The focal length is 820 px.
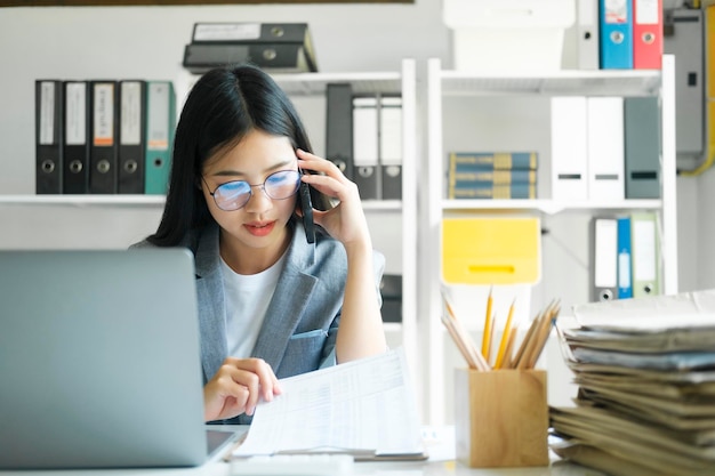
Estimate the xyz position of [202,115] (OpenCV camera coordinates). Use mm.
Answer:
(-276, -218, 1469)

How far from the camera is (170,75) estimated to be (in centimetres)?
288

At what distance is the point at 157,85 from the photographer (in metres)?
2.56

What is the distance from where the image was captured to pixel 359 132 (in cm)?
249

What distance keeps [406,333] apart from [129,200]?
94 cm

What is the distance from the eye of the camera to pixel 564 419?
0.82 meters

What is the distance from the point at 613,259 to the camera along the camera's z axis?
95.3 inches

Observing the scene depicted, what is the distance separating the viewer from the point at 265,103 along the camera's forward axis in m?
1.47

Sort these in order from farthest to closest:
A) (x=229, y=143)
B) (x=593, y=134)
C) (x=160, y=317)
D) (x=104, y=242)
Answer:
1. (x=104, y=242)
2. (x=593, y=134)
3. (x=229, y=143)
4. (x=160, y=317)

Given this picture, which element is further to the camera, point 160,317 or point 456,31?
point 456,31

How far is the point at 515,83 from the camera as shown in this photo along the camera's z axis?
2646 mm

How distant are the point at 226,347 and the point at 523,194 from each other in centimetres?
131

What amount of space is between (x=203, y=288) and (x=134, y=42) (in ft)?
5.67

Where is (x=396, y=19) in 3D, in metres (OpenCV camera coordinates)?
(0.14, -0.76, 2.86)

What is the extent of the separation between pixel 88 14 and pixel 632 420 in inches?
106

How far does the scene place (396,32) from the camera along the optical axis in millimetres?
2854

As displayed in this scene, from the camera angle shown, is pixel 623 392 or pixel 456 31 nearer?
pixel 623 392

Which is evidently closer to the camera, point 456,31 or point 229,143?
point 229,143

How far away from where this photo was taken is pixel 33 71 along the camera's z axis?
115 inches

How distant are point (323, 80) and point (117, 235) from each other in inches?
36.5

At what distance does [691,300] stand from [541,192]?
1.95 meters

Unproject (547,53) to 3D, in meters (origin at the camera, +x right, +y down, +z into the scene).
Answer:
(0.57, -0.55, 2.45)

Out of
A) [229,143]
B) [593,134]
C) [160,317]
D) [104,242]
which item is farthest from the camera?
[104,242]
